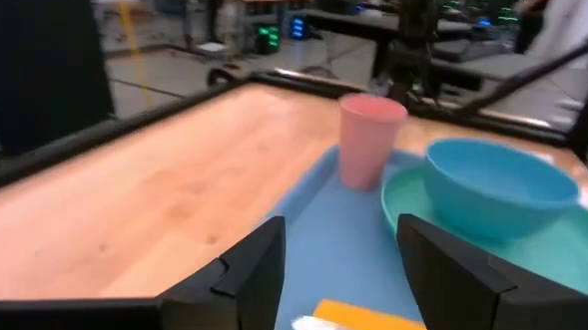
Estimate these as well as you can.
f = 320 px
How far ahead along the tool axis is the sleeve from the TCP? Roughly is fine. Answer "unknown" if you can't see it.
unknown
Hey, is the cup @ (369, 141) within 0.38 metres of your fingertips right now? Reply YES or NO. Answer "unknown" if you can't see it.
YES
